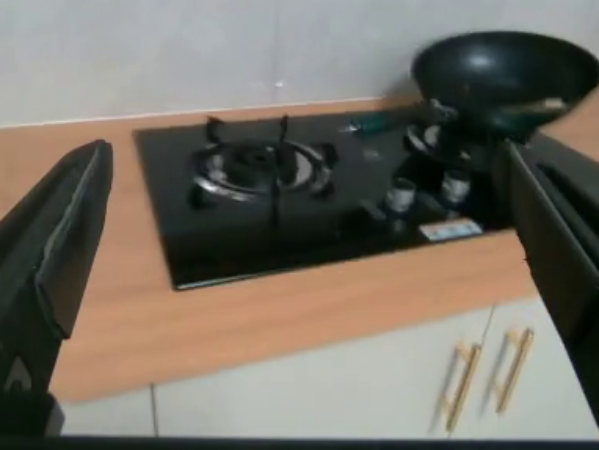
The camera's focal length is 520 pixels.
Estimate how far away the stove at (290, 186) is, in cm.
71.7
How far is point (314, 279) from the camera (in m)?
0.57
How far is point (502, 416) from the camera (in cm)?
75.9
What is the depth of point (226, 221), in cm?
64.4
